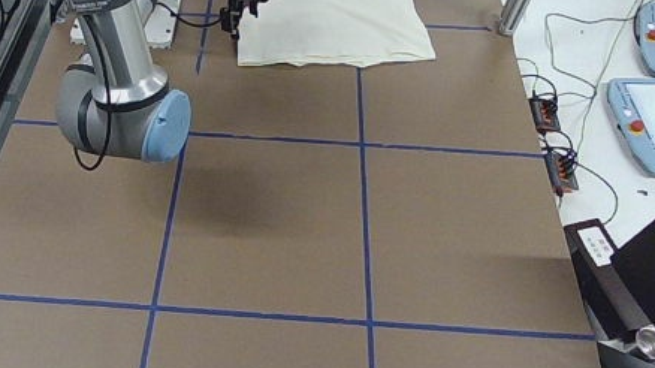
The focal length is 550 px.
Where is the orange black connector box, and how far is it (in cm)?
(543, 109), 138.1 cm
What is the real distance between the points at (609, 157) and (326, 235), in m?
0.772
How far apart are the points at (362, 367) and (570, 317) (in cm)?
39.9
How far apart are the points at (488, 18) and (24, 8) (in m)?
2.050
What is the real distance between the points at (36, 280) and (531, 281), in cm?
94.3
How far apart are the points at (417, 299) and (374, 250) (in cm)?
12.1
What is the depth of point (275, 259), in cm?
107.6
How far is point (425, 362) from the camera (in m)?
0.966
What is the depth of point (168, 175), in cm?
118.9
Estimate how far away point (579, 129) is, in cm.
138.2
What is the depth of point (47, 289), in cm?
103.9
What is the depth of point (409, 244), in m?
1.097
